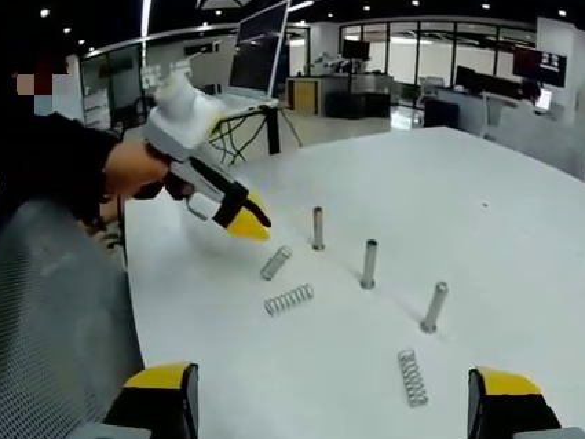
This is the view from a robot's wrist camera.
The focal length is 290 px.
Prompt: So how far is point 551,303 from point 205,207 in millimeters? Answer in JSON.
Response: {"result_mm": 425}

Prompt: Please identify which of point 551,303 and point 475,176 is nearest the camera. Answer in JSON.
Response: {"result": "point 551,303"}

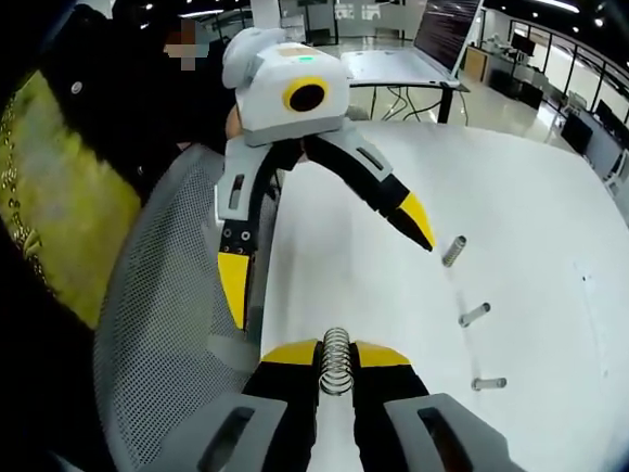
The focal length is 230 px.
Prompt: So how far is point 217,209 from point 333,187 in millimeters? Answer in JSON.
Response: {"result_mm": 276}

Prompt: Please identify which of point 421,392 and point 505,309 is nearest the camera. Answer in JSON.
Response: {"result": "point 421,392"}

